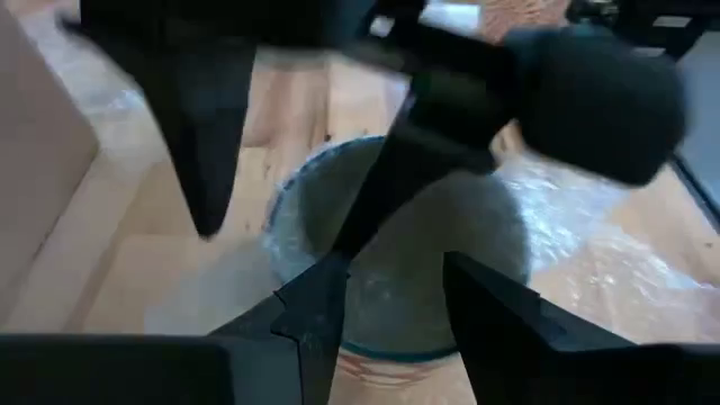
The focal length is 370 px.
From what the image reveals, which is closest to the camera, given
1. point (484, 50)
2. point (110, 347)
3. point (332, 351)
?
point (110, 347)

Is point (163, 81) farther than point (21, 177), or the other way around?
point (21, 177)

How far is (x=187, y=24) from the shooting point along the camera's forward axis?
0.104m

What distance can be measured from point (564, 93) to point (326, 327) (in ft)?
0.231

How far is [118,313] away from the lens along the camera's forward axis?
191 millimetres

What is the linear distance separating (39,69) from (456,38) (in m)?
0.274

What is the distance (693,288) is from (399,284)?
0.662ft

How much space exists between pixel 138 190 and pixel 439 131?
21.6cm

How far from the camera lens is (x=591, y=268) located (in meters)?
0.218

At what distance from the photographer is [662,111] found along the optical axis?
0.251ft

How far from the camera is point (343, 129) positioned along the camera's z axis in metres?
0.274

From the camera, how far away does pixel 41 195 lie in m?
0.230

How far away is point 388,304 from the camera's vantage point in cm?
12.1

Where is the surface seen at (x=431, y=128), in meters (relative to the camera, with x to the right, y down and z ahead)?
(0.019, -0.021, 0.100)

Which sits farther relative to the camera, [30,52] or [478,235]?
[30,52]

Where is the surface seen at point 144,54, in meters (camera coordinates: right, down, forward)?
(-0.065, -0.045, 0.107)

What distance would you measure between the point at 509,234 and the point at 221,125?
4.37 inches

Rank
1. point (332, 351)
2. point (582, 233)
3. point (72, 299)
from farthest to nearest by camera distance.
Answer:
1. point (582, 233)
2. point (72, 299)
3. point (332, 351)

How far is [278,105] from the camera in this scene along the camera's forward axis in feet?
0.940

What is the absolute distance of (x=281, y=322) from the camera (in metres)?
0.066

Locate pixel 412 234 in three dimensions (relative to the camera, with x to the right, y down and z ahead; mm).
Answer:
(19, 11, 139)

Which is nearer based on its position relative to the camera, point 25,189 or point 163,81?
point 163,81
